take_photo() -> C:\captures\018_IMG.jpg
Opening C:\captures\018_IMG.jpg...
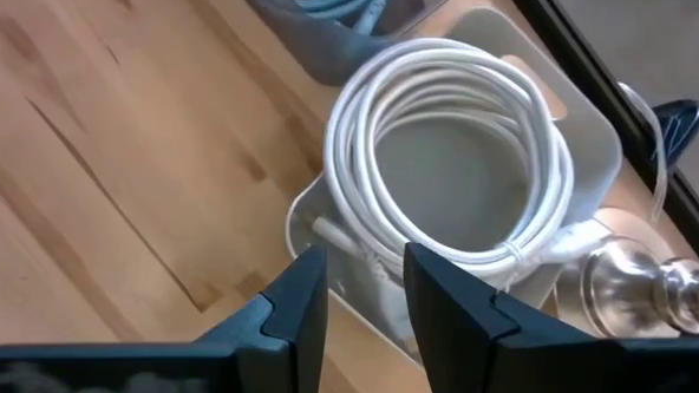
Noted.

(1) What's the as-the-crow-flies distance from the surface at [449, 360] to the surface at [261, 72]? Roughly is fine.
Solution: It's about 24 cm.
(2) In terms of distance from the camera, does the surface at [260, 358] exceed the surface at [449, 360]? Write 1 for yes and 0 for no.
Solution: 0
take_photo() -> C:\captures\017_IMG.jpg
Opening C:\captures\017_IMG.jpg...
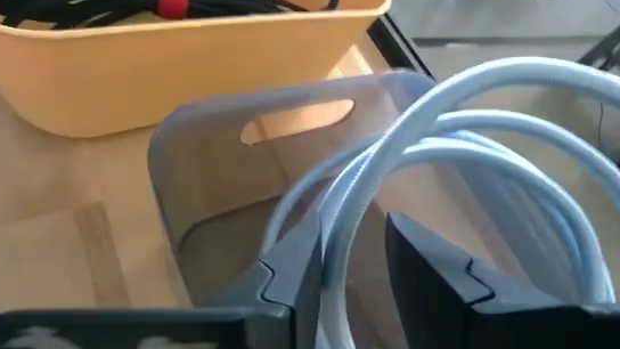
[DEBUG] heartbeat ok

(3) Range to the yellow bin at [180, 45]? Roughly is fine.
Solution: Depth: 15 cm.
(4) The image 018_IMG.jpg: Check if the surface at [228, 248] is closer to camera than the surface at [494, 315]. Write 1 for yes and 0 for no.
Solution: 0
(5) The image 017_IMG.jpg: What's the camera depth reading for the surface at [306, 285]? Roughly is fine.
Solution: Close to 7 cm.
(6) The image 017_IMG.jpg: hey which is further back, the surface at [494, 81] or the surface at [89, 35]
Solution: Farther: the surface at [89, 35]
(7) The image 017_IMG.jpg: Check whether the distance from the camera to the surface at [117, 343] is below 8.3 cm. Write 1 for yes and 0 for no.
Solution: 1
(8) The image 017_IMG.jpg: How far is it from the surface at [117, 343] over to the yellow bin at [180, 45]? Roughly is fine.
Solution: approx 14 cm
